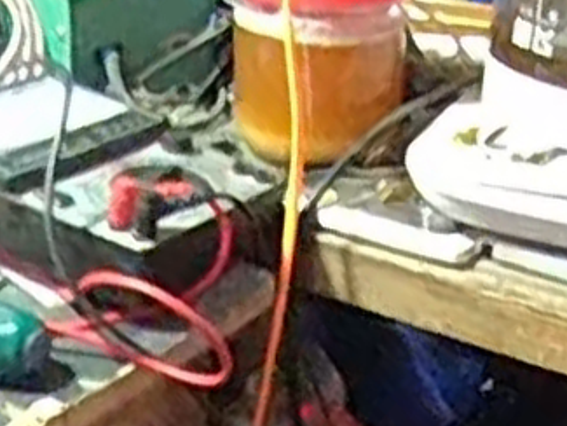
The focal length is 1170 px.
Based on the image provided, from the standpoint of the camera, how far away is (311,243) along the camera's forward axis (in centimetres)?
58.7

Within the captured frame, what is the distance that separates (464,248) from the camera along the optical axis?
0.562 metres

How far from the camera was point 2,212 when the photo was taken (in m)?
0.542

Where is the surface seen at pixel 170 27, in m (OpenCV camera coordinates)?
(-0.071, -0.118, 0.757)

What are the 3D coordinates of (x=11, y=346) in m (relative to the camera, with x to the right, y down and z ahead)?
(-0.105, 0.052, 0.481)

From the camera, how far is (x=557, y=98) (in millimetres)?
587

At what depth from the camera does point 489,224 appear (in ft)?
1.827

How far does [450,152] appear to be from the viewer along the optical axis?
0.576 meters

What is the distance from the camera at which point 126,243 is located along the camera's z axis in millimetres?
513

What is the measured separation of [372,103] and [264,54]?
71mm

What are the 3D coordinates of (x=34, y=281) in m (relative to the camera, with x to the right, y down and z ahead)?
(-0.110, 0.030, 0.545)

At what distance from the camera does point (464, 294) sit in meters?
0.551

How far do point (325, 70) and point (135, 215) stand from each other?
0.182 metres

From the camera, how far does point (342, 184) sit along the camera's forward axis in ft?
2.046
